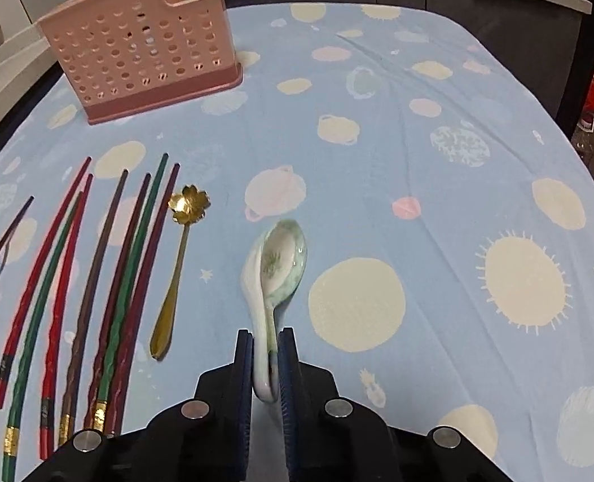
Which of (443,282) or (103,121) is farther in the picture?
(103,121)

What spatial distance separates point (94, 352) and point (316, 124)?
0.233 m

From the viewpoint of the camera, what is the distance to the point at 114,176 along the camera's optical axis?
0.267 metres

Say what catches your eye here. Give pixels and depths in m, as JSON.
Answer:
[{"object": "gold flower spoon", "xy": [179, 260], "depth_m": 0.206}, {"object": "table", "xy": [460, 158], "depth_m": 0.239}, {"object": "white ceramic spoon", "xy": [276, 260], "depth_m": 0.170}]

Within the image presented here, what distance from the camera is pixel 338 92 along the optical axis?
303mm

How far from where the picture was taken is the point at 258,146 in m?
0.264

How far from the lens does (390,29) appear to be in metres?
0.396

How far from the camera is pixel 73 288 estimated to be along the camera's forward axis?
0.200m

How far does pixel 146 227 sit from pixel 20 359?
13.2 centimetres

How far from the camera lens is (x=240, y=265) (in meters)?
0.200

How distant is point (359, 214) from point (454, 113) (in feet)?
0.505

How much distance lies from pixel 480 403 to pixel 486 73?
35.1cm

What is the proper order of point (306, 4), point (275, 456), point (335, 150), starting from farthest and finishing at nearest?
point (306, 4) > point (335, 150) > point (275, 456)

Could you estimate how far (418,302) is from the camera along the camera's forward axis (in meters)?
0.176

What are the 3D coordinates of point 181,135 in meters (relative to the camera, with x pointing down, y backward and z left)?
(-0.095, -0.289, 0.101)

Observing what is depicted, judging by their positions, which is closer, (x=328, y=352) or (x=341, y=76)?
(x=328, y=352)

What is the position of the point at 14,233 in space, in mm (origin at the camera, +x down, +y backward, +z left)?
(-10, -243, 256)

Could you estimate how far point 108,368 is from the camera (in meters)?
0.164
